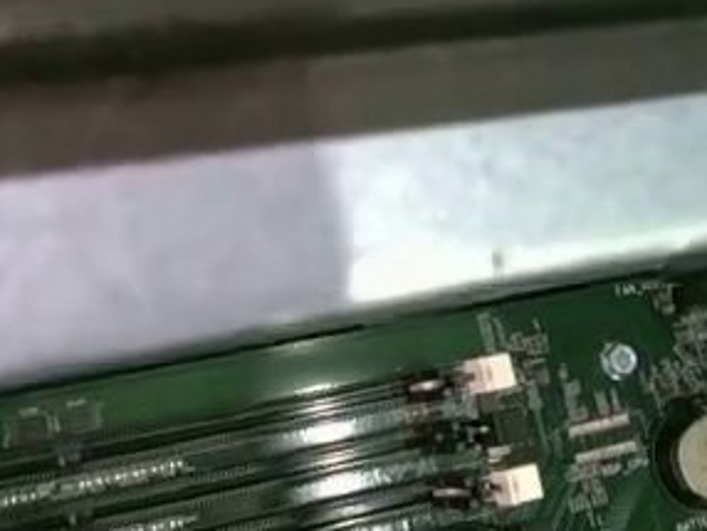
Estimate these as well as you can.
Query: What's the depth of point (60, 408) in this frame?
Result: Looks like 17 cm.
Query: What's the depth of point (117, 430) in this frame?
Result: Looks like 18 cm.
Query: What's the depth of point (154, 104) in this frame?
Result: Looks like 3 cm.
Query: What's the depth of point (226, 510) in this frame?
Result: Looks like 18 cm.
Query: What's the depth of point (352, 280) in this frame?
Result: Looks like 4 cm.
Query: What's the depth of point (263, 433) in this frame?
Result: Looks like 19 cm.
